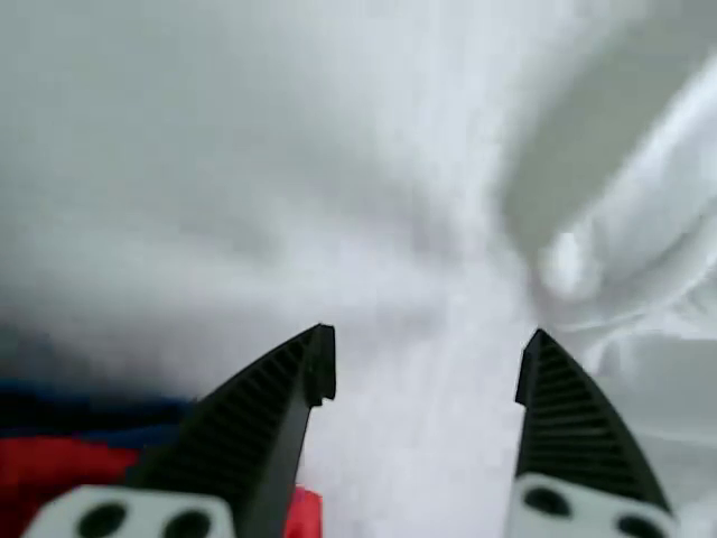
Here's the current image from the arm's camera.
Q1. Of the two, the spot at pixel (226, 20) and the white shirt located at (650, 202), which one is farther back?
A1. the white shirt located at (650, 202)

